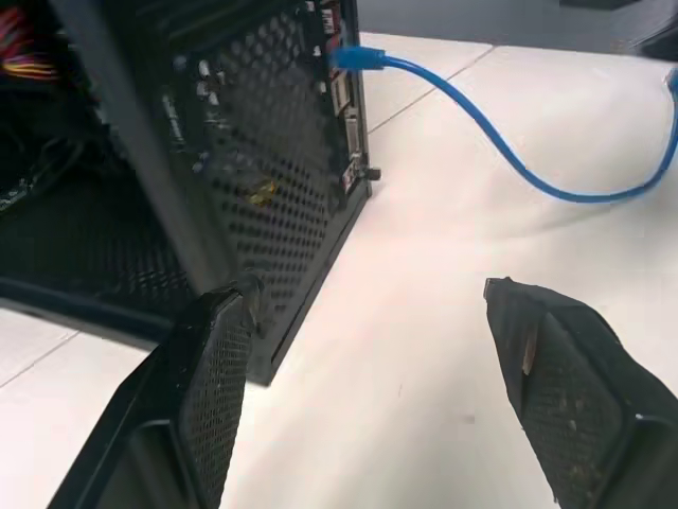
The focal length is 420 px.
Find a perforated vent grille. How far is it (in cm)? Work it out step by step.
Pixel: (213, 405)
Opposite edges: (197, 477), (233, 304)
Apparent size = sqrt((233 - 197)^2 + (477 - 304)^2) = 177 px
Physical size ≈ 3.2 cm
Depth = focal length * physical size / apparent size = 420 * 3.2 / 177 = 7.6 cm
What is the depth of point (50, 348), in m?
0.262
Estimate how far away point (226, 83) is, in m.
0.151
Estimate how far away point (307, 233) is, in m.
0.242
